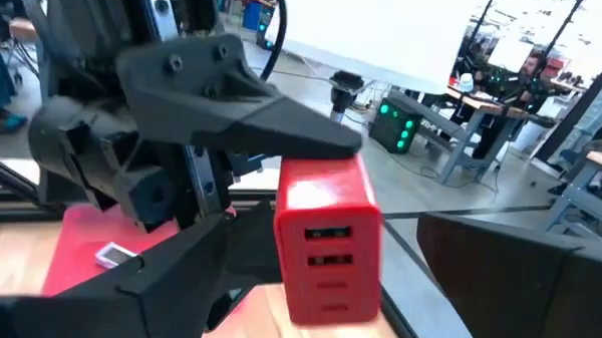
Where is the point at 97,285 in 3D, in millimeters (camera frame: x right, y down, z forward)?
(-39, 22, 61)

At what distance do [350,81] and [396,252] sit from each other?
1854mm

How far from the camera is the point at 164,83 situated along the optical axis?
0.373ft

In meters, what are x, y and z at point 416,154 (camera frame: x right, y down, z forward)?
(1.336, -0.163, 3.782)

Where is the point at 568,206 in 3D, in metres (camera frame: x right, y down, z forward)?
(2.154, 0.299, 2.636)

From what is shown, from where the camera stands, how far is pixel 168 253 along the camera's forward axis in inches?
2.96

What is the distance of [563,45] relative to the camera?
3825 mm

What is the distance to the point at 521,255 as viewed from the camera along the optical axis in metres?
0.067

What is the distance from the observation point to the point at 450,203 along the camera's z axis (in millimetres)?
2926

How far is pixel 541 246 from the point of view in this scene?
6.8 centimetres

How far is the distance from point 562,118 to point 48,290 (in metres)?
5.413

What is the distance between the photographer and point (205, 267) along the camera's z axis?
0.286ft

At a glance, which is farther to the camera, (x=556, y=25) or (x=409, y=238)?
(x=556, y=25)

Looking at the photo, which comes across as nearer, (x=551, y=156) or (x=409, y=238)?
(x=409, y=238)

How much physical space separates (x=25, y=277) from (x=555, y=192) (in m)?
4.678

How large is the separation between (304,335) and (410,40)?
0.423m

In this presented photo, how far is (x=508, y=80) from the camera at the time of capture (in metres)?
3.291

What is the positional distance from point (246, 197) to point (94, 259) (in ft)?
1.018

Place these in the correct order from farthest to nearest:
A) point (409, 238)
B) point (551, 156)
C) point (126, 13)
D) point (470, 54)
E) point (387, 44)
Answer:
point (551, 156) > point (470, 54) > point (409, 238) > point (387, 44) > point (126, 13)

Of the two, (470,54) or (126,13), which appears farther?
(470,54)

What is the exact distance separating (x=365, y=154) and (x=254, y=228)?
3.312 metres

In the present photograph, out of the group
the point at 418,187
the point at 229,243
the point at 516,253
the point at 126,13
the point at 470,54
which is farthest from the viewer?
the point at 470,54

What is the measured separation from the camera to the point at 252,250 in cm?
14.2
